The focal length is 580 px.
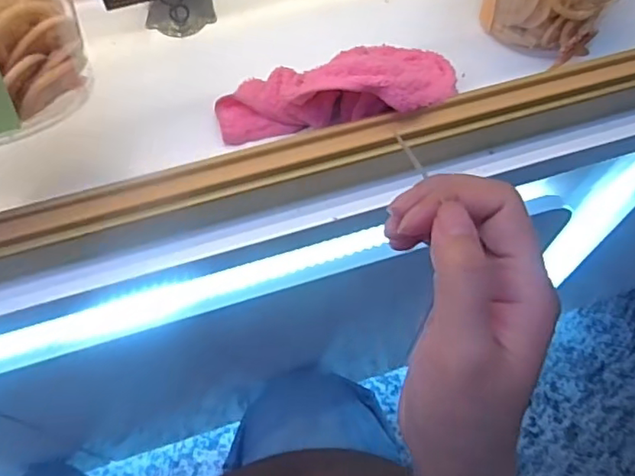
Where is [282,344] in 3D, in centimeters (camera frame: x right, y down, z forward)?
(-5.6, 15.8, 92.1)

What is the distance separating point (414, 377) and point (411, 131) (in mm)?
171

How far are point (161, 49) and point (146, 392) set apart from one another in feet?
1.944

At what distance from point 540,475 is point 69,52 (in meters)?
0.853

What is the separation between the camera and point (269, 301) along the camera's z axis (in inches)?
36.20

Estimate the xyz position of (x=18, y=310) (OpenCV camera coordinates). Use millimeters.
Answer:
(-181, 42, 353)

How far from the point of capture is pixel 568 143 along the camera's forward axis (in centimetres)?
39.6

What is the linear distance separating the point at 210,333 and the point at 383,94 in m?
0.656

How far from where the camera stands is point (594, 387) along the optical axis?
0.935 metres

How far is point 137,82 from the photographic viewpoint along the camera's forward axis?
1.534 ft

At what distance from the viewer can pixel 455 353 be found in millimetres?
221

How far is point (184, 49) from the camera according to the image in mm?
472

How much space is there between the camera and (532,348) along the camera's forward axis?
231mm

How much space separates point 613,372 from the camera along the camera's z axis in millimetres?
944

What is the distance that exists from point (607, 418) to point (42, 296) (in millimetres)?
855

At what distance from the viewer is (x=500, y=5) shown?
41.1 centimetres

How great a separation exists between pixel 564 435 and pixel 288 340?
0.430 m

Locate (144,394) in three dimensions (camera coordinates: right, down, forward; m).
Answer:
(-0.261, 0.229, 0.897)
